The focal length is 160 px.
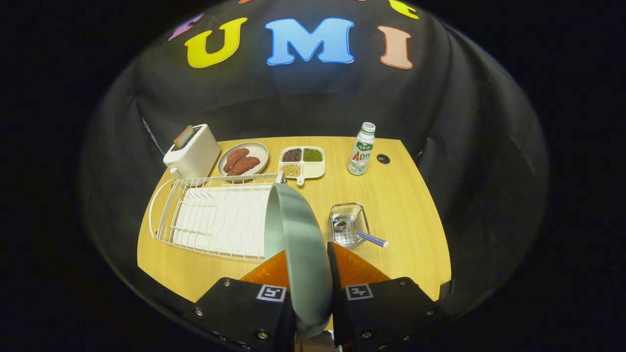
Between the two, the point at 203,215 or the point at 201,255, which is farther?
the point at 203,215

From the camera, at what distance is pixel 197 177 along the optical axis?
1.429 feet

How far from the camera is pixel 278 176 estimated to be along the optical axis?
0.408 meters

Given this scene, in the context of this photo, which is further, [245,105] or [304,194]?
[245,105]

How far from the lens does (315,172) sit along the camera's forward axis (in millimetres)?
512

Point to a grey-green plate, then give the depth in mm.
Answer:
[293,234], 92 mm

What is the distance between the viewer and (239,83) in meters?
0.492

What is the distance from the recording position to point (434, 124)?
64.1 centimetres

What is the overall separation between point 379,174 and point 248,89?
26.03 inches

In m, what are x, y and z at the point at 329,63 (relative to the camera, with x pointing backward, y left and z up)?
(-0.458, -0.047, 0.535)

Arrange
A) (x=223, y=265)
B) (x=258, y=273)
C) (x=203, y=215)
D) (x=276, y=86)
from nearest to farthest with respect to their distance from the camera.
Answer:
(x=258, y=273)
(x=223, y=265)
(x=203, y=215)
(x=276, y=86)

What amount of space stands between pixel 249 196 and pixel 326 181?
0.806 ft

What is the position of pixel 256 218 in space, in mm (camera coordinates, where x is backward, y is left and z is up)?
(-403, 167, -113)

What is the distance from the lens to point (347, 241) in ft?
1.167

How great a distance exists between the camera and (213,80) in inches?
17.22

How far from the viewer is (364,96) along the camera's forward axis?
1.934 ft

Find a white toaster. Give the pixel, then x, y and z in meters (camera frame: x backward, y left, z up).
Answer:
(191, 151), at (-0.394, 0.411, 0.115)

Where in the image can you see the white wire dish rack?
(215, 220)

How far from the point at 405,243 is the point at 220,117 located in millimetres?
943

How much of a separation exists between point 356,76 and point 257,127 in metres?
0.540

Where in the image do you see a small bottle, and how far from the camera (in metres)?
[362, 149], 0.423 metres

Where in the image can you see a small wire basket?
[348, 224]
